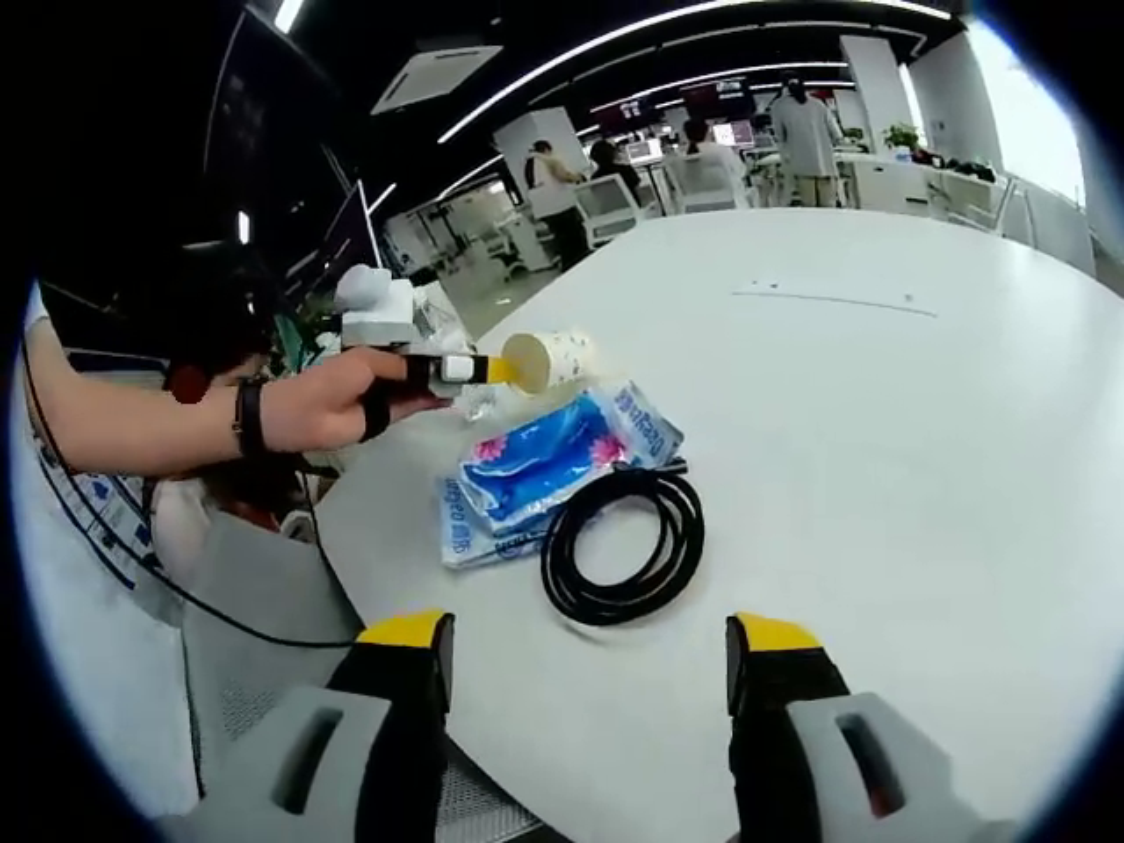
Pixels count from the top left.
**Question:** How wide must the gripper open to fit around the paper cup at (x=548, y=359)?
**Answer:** Best guess: 52 millimeters.

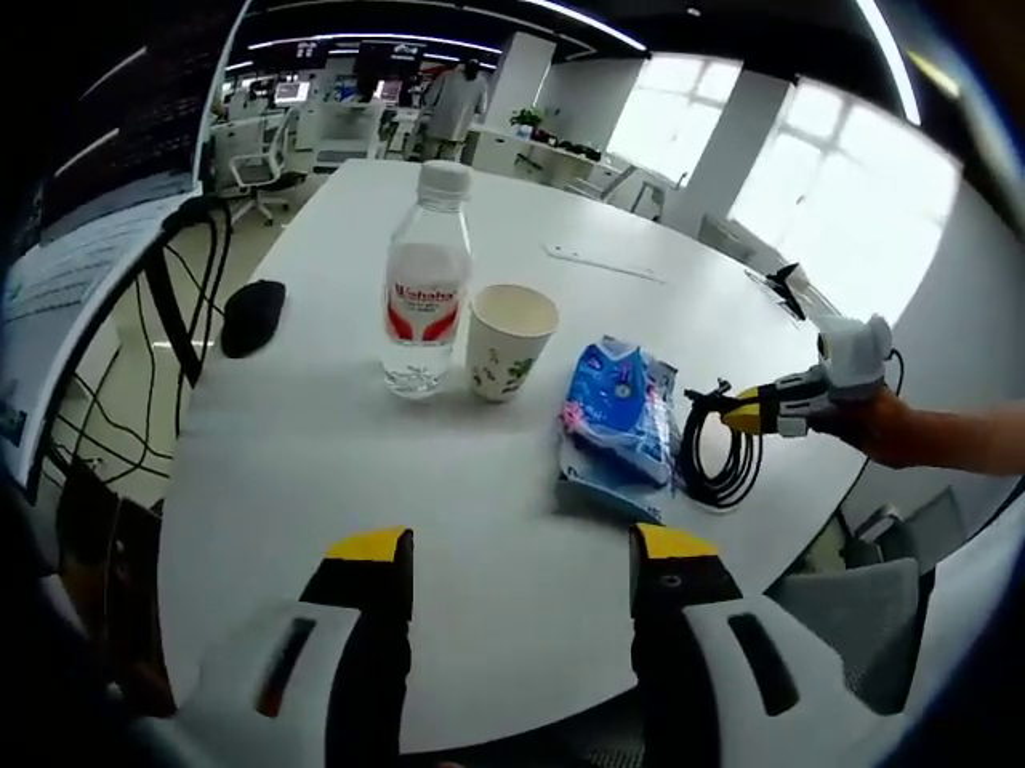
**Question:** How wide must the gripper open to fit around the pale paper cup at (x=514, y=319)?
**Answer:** Best guess: 56 millimeters.

